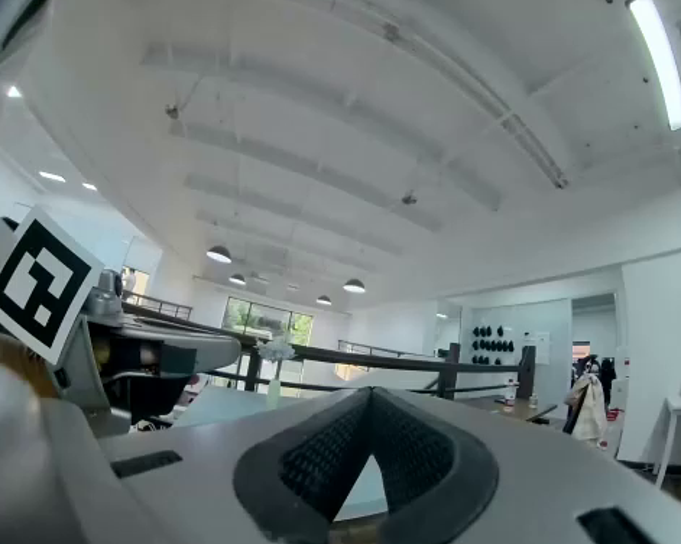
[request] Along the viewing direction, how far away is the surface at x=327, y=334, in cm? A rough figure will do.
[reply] approx. 786 centimetres
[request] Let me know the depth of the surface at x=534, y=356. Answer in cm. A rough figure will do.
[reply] approx. 202 centimetres
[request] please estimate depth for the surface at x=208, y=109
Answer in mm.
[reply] approx. 2619 millimetres
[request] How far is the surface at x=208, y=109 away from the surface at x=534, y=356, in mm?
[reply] approx. 5649 millimetres
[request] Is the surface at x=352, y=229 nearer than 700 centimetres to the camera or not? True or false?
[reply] true
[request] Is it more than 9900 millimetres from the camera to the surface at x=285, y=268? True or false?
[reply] false
